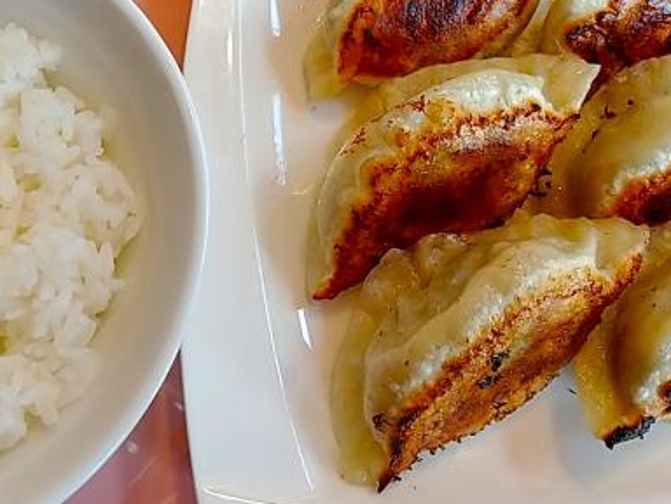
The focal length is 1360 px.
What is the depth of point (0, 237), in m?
0.33
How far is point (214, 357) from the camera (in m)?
0.34
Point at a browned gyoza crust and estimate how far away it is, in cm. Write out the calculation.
Pixel: (502, 368)
Edges: (380, 480), (638, 259)
Span in the image = √((638 - 380)² + (480 - 259)²) = 340 px
Real span ≈ 8.4 cm
Distance = focal length × real span / span in the image = 1360 × 8.4 / 340 = 33.6 cm
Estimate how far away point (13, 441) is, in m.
0.30
